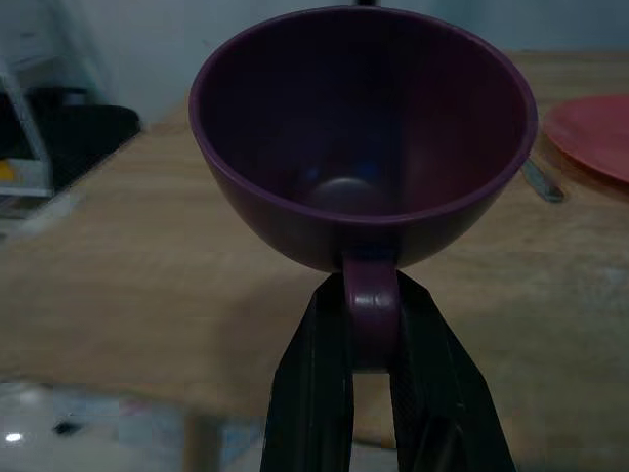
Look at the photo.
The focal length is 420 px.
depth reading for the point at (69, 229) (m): 0.297
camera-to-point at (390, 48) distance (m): 0.134
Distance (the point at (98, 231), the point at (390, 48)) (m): 0.242
